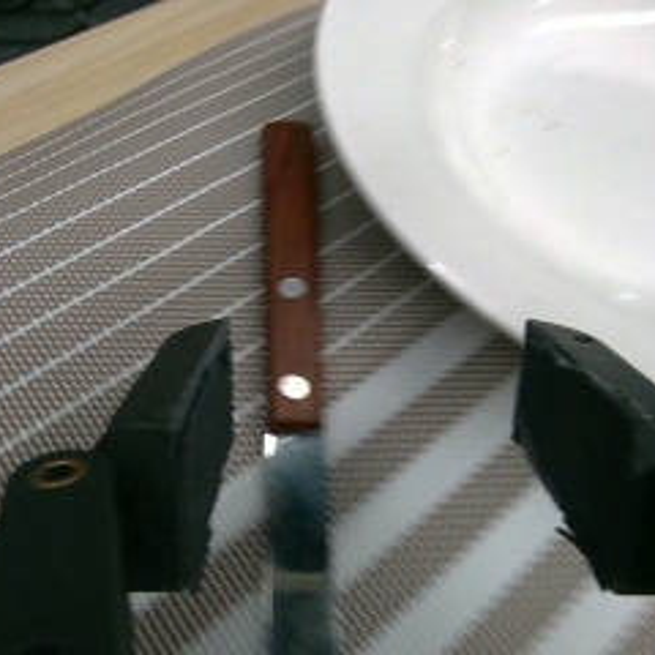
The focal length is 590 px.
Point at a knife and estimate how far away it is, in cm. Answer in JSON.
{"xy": [293, 448], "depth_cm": 13.7}
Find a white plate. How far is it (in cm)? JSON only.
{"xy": [623, 156], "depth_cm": 19.1}
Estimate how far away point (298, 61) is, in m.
0.21
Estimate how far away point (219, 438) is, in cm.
9.0
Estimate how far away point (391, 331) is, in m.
0.16
